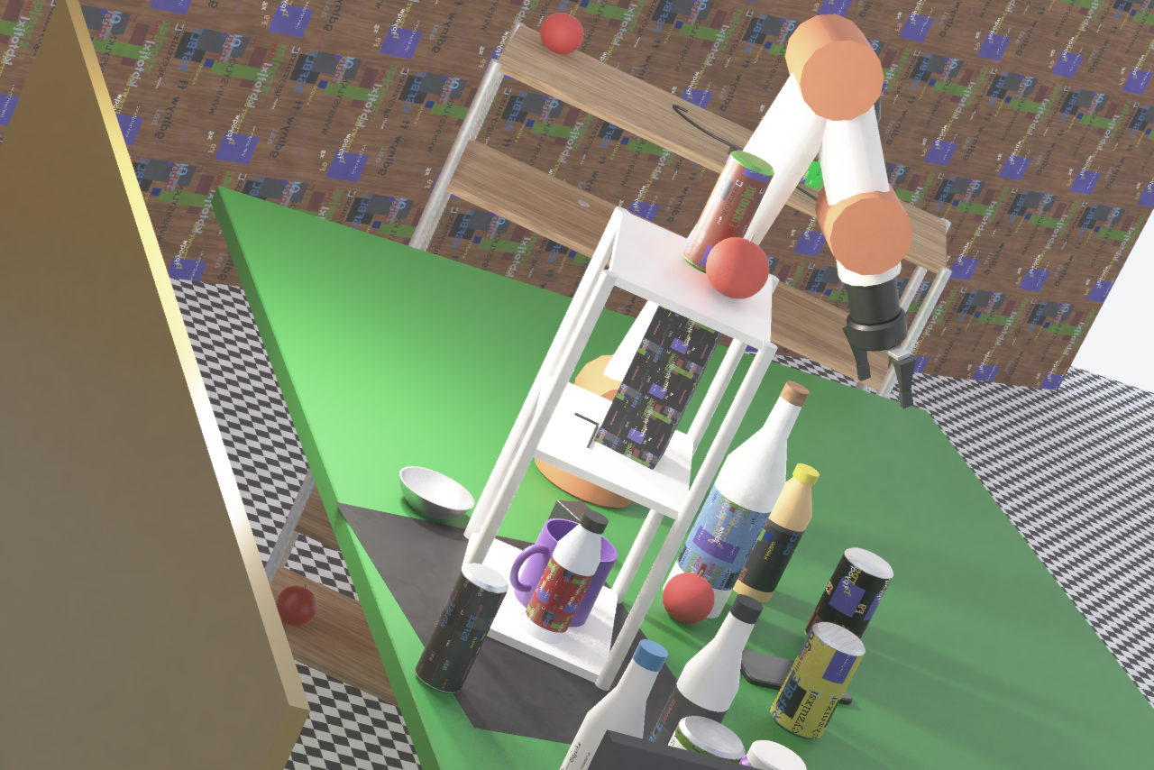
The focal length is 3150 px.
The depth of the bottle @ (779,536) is 3.87 metres.
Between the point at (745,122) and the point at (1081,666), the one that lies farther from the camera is the point at (745,122).
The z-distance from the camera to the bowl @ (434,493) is 3.75 metres.
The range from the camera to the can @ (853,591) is 3.81 metres.
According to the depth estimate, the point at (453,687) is 3.30 metres from the camera.
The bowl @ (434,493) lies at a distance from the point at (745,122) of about 3.73 metres.
